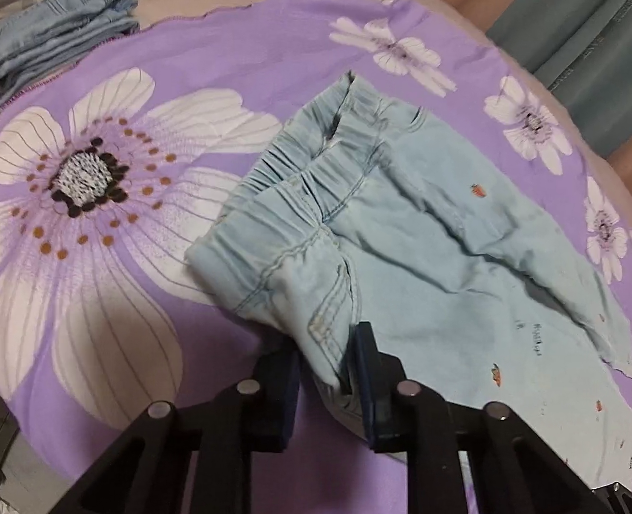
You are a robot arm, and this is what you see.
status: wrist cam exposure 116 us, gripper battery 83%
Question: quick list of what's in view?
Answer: Light blue pants, floral cloth, folded denim, black gripper jaws

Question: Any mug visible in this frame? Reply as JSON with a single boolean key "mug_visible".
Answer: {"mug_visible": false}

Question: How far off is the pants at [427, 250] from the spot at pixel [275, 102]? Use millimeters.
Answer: 162 mm

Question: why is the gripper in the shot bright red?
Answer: It isn't red, it's black.

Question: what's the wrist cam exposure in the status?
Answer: The wrist cam exposure is 116 us.

